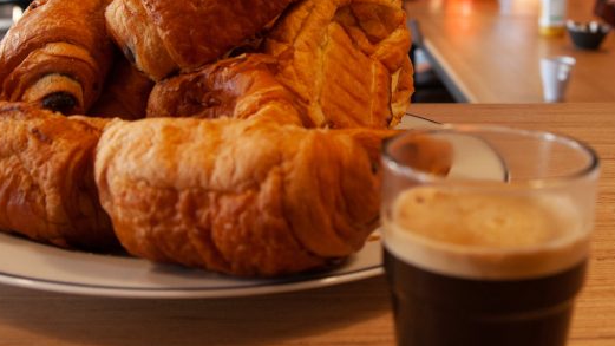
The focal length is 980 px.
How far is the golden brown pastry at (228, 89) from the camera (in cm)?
86.6
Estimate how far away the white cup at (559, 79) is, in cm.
262.1
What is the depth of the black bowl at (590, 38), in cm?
341.4
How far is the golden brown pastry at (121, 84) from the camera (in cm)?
98.7
